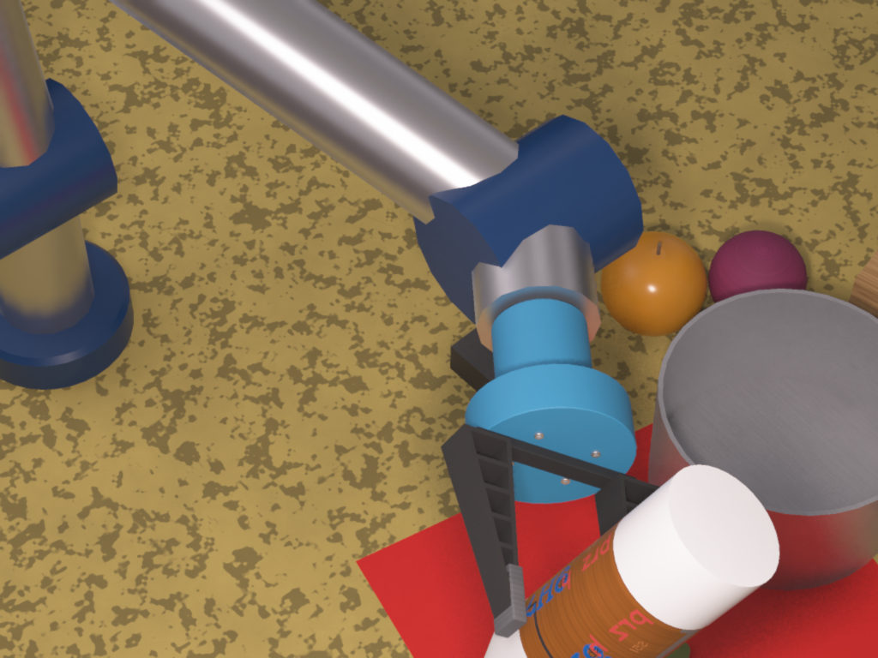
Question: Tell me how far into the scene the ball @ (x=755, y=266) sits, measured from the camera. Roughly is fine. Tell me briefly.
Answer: 1.4 meters, roughly.

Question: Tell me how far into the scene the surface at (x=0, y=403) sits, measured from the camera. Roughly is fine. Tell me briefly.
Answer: 1.4 meters, roughly.

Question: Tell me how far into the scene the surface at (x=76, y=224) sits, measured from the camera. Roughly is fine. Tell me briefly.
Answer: 1.4 meters, roughly.

